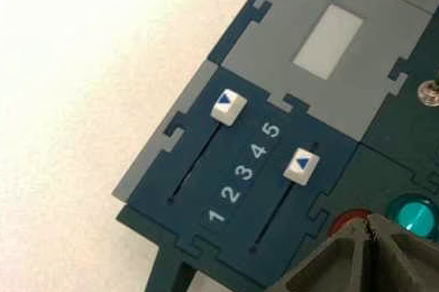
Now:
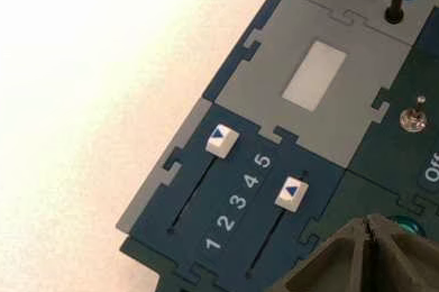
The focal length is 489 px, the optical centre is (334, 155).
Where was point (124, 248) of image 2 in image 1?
[120, 217]
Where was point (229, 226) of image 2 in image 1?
[234, 198]
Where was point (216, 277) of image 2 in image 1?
[218, 251]
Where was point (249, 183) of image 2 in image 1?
[256, 153]
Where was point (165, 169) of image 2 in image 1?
[167, 134]
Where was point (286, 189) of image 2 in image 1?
[296, 161]
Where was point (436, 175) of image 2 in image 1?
out of view
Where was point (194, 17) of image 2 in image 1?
out of view
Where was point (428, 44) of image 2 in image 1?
out of view
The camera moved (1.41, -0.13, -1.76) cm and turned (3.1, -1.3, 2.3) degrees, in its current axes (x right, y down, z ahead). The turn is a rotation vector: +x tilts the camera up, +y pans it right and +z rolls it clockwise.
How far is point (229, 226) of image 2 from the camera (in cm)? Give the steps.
Same point in image 1: (234, 198)
Lens distortion: small
With the camera's turn undone = (234, 198) rotated by (-3.1, 1.3, -2.3) degrees = (247, 228)
Parallax in x = 247 - 229 = 18 px
Pixels from centre = 247 - 334 = -87 px
Depth = (focal length * move right - pixels from centre * move ahead) / parallax = (489 * 1.41 - (-87) * (-1.76)) / 18 = (689.49 - 153.12) / 18 = 536.37 / 18 = 29.8 cm
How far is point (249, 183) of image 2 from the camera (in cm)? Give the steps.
Same point in image 1: (256, 153)
Lens distortion: small
With the camera's turn undone = (256, 153) rotated by (-3.1, 1.3, -2.3) degrees = (268, 182)
Parallax in x = 268 - 249 = 19 px
Pixels from centre = 268 - 334 = -66 px
Depth = (focal length * move right - pixels from centre * move ahead) / parallax = (489 * 1.41 - (-66) * (-1.76)) / 19 = (689.49 - 116.16) / 19 = 573.33 / 19 = 30.2 cm
